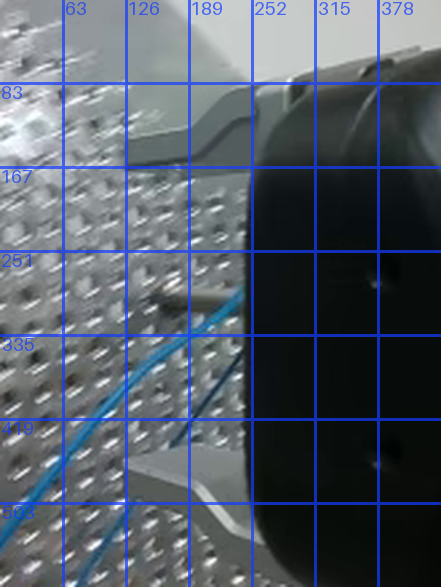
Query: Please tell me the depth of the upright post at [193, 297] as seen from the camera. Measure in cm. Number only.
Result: 36.3
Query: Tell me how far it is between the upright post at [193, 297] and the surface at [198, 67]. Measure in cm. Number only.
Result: 11.4
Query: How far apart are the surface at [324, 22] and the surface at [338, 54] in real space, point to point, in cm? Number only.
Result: 1.9
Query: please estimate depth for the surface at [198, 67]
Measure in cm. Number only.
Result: 38.8
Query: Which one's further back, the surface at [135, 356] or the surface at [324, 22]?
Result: surface at [324, 22]
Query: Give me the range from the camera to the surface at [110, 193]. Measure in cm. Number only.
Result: 36.8
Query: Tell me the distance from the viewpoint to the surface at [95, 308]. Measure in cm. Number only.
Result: 36.5
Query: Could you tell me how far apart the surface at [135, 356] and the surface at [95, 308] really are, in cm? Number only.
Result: 3.0
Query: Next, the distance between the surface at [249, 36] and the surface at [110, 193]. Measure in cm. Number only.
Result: 11.6
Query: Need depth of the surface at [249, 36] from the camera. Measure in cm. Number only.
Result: 41.0
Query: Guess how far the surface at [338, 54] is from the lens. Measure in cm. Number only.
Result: 44.3
